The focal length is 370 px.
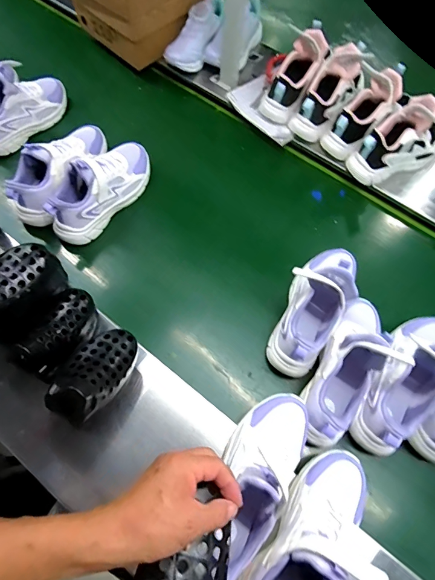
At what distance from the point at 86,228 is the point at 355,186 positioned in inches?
22.58

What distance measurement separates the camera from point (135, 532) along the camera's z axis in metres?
0.297

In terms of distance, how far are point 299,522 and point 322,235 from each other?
513mm

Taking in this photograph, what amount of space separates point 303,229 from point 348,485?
47.2cm

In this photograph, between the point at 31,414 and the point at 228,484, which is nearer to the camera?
the point at 228,484

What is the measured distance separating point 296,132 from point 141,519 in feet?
2.570

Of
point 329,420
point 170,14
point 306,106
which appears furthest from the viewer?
point 170,14

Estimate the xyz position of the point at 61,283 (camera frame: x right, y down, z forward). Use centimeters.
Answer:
(-25.7, -1.0, 60.9)

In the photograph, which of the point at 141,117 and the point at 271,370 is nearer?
the point at 271,370

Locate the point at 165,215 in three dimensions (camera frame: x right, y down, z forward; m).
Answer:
(-0.108, -0.157, 0.773)

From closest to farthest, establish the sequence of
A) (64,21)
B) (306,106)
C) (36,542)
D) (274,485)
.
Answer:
(36,542), (274,485), (306,106), (64,21)

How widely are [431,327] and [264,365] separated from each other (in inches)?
11.42

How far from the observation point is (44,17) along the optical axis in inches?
40.00

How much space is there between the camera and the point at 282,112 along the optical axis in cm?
81.9

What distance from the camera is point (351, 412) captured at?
537 millimetres

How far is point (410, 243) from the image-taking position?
74.9cm

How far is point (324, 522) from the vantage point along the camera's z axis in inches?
17.76

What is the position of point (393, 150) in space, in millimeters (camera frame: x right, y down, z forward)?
(343, -272, 719)

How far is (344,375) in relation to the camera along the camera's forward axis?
59.0cm

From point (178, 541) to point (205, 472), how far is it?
0.060 meters

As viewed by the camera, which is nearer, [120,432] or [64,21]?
[120,432]

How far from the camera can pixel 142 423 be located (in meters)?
0.572

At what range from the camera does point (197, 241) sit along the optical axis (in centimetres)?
76.1
